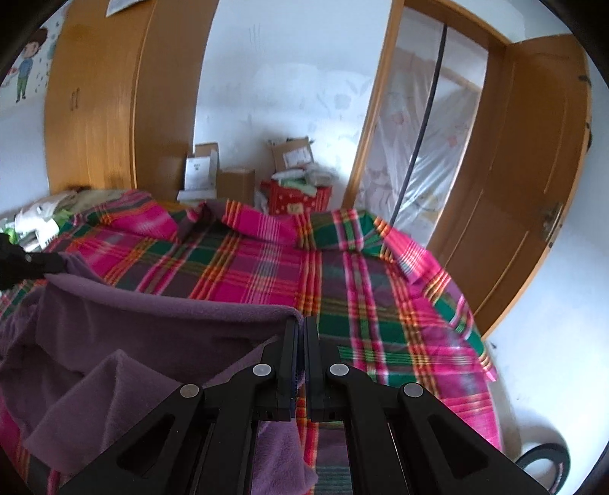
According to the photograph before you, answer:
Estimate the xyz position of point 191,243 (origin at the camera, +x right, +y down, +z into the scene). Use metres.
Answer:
(-0.177, -0.030, 0.343)

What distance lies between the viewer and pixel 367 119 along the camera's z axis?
105.0 cm

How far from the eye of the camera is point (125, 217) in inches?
13.35

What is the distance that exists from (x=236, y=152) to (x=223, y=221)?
1.057 m

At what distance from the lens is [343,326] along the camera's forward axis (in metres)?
0.268

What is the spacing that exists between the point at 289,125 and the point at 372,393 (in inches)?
51.37

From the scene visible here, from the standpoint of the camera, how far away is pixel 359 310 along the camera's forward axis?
11.68 inches

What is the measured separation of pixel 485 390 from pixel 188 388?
33.8cm

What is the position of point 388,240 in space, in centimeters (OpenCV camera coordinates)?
(13.1, -3.4, 34.9)

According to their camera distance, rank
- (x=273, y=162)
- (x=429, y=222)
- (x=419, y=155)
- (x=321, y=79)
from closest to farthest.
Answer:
(x=321, y=79) → (x=273, y=162) → (x=419, y=155) → (x=429, y=222)

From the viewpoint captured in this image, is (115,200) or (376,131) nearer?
(115,200)

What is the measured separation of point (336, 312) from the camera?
0.939 feet

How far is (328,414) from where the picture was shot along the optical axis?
6.5 cm

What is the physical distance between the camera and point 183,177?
3.851 feet

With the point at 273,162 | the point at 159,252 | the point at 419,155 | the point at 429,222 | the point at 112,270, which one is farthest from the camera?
the point at 429,222

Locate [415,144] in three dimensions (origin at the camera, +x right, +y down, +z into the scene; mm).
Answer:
(770, -808, 1335)

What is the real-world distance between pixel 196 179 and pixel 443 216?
68.24 inches

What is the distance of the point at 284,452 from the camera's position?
12.4cm

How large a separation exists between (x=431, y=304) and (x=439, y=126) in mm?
1545

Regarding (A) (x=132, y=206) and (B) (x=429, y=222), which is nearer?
(A) (x=132, y=206)

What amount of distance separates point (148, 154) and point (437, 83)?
5.755 ft

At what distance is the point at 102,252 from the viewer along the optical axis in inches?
10.88

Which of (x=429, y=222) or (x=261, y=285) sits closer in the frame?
(x=261, y=285)
